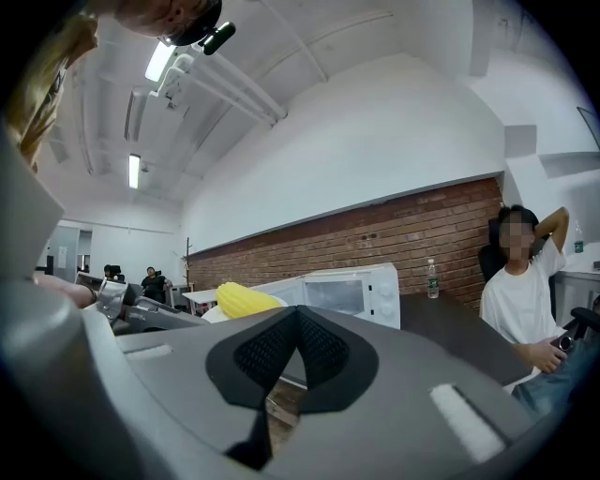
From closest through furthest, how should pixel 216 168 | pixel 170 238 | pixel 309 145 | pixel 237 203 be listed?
pixel 309 145 → pixel 237 203 → pixel 216 168 → pixel 170 238

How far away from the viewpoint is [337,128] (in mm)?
1042

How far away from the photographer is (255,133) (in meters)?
1.742

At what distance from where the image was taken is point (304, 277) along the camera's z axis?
2.272 ft

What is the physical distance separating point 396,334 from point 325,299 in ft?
2.171

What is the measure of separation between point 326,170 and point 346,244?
0.616 m

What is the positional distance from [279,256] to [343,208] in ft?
2.641

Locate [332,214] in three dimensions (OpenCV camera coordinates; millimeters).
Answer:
(254, -187, 1091)

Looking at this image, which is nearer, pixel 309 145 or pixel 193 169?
pixel 309 145

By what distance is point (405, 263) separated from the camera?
825mm

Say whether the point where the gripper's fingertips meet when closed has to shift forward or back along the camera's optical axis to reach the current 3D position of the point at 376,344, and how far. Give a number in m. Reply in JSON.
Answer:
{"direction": "back", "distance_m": 0.051}

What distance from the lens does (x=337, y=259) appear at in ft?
3.640

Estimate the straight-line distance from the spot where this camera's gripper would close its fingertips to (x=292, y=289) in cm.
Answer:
55.7

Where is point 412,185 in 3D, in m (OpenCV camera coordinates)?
(0.710, -0.333, 0.723)

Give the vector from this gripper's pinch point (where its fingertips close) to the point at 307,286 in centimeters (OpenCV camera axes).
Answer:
(4.2, 19.5, 59.5)

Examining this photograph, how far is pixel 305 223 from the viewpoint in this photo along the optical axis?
1.303 meters

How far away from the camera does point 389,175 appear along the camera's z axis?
80.6 cm

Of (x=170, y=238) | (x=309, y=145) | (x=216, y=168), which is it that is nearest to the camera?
(x=309, y=145)

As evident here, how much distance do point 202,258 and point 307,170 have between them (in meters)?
2.814

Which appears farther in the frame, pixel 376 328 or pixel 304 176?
pixel 304 176

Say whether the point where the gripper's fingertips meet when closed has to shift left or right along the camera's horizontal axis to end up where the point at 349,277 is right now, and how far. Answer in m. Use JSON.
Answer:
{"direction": "right", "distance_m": 0.214}

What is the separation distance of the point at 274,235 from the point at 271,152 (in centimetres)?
97.0

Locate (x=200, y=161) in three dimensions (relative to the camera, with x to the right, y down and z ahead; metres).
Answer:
(-2.057, -1.572, 2.355)

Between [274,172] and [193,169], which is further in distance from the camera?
[193,169]

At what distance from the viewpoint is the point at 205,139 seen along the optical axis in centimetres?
183.6

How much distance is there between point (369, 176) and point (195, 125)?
2.742 metres

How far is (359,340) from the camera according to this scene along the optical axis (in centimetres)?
6.0
